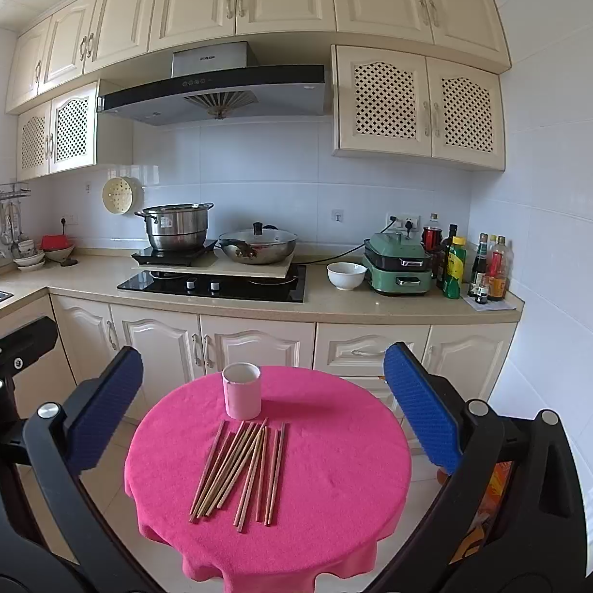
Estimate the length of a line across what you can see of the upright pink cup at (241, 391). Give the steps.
Real size ≈ 7.9 cm
Opposite edges: (223, 392), (261, 390)
Size in the image = √((261 - 223)² + (392 - 390)²) = 38 px
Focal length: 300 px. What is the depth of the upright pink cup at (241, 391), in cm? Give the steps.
Depth = focal length × real size / size in the image = 300 × 7.9 / 38 = 62.4 cm
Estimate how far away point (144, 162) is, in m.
1.52
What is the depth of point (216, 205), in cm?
151.8
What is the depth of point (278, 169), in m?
1.42
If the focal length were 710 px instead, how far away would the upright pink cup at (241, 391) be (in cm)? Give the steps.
Depth = focal length × real size / size in the image = 710 × 7.9 / 38 = 147.6 cm
